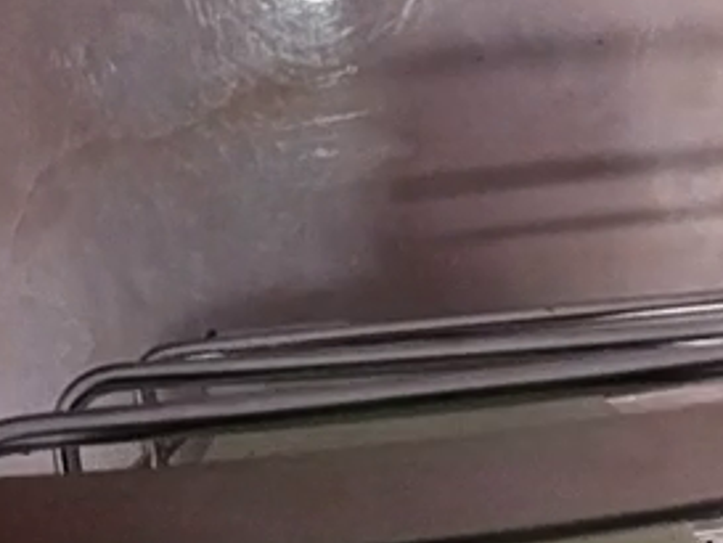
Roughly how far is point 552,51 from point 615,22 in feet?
0.040

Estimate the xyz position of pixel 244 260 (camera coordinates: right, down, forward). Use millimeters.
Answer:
(-21, -2, 166)

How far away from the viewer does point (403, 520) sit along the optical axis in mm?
53

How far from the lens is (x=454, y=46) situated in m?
0.156

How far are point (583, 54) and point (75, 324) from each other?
104 mm

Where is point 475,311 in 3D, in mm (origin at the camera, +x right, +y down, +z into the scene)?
(20, 7, 166)

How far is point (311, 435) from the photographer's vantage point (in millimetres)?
106

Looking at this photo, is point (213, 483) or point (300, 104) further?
point (300, 104)

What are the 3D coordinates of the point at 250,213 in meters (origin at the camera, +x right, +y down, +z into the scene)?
(-0.020, -0.010, 0.164)

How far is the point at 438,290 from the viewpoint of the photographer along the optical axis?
0.544 ft

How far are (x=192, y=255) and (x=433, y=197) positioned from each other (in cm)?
4.4

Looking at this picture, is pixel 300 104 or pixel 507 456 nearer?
pixel 507 456

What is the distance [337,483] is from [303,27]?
0.113 m

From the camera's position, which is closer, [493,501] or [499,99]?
[493,501]

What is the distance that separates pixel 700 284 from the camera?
16.3cm

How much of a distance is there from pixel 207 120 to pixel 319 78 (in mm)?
21

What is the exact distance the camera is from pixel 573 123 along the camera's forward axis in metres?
0.158

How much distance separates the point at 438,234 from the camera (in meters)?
0.163

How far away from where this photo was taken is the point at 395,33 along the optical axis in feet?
0.511

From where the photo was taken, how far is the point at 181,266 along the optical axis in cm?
16.7

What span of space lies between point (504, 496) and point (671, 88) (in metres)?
0.120
